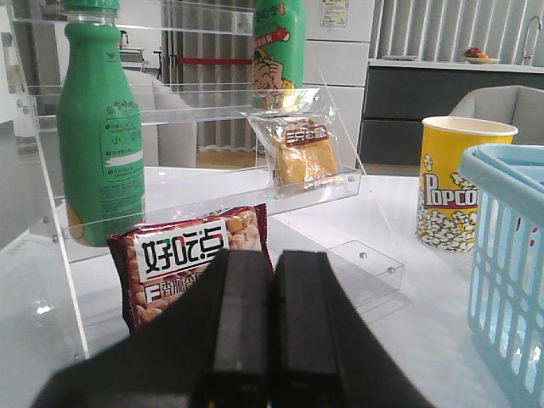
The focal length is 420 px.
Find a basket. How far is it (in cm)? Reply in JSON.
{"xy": [509, 273], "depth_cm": 33.9}
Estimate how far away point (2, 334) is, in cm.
40.1
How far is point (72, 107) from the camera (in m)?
0.327
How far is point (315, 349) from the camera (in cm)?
7.4
